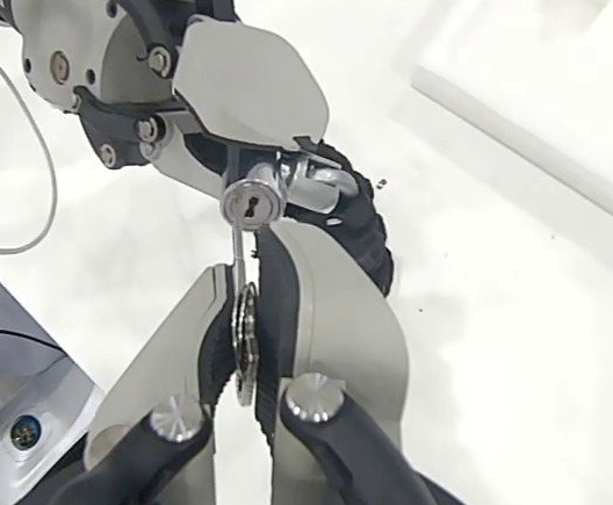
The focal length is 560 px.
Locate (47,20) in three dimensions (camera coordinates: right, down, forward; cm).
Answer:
(-10.0, -8.9, 20.6)

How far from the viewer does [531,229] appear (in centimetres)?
44.1

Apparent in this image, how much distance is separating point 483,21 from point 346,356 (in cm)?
40.8

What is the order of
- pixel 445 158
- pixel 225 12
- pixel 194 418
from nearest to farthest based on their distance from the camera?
pixel 194 418, pixel 225 12, pixel 445 158

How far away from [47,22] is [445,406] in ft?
1.205

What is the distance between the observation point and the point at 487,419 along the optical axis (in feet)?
1.392

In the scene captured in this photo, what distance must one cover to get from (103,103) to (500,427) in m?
0.363

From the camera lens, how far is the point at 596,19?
42.4 centimetres

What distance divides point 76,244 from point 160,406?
1.525ft

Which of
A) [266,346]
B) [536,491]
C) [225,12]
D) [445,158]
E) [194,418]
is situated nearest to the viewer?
[194,418]

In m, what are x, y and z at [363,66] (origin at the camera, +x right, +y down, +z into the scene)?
(0.047, -0.159, 0.484)

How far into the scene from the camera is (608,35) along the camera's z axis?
42.0 centimetres

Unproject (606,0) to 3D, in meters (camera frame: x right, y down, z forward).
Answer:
(0.222, -0.187, 0.423)

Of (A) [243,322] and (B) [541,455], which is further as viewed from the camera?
(B) [541,455]

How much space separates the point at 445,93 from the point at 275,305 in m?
0.383

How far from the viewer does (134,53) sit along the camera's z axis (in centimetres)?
19.9

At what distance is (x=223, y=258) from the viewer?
0.480 metres

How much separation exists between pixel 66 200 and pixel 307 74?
0.393 m

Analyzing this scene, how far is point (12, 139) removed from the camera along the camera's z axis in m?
0.534

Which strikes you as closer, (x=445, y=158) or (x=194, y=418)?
(x=194, y=418)

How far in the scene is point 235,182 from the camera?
0.581 feet

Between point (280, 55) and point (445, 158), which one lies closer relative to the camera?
point (280, 55)

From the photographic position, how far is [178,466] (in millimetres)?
78
